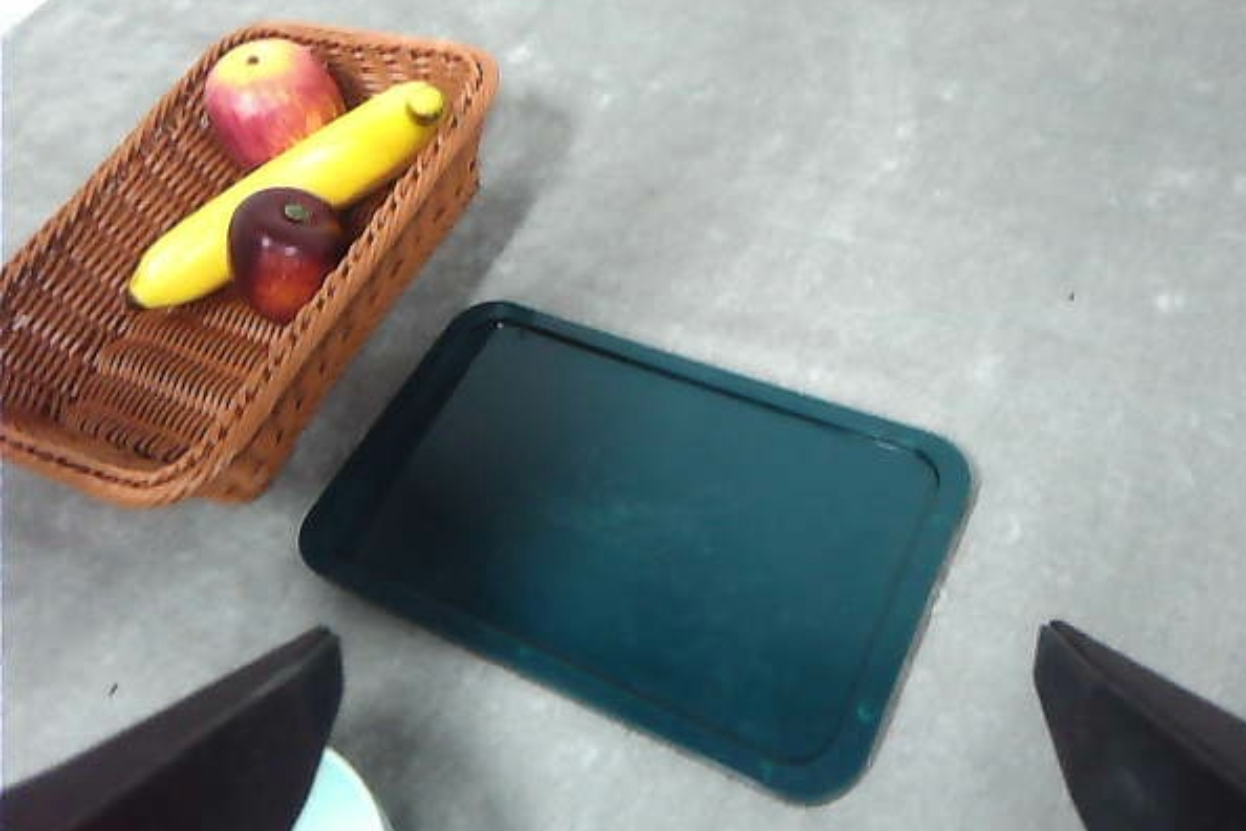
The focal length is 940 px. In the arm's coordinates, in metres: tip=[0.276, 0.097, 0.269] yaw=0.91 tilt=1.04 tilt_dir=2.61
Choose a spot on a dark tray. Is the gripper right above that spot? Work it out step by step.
Dark tray: pixel (653, 536)
Going straight down, the gripper lands: below the image
Gap right in the image: about -0.062 m
Gap up in the image: about 0.157 m
Image right, in the arm's axes = (cos(yaw), sin(yaw)) = (cos(0.91), sin(0.91)) = (0.614, 0.790)
Image up, in the arm's axes = (-sin(yaw), cos(yaw)) = (-0.790, 0.614)
Move = gap right * image right + gap up * image up = -0.062 * (0.614, 0.790) + 0.157 * (-0.790, 0.614) = (-0.162, 0.047) m
New position = tip + move = (0.276, 0.097) + (-0.162, 0.047) = (0.114, 0.144) m
Distance to move = sqrt((-0.162)^2 + 0.047^2) = 0.169 m
Lined up (within 0.02 m)? 0.169 >= 0.02, so no
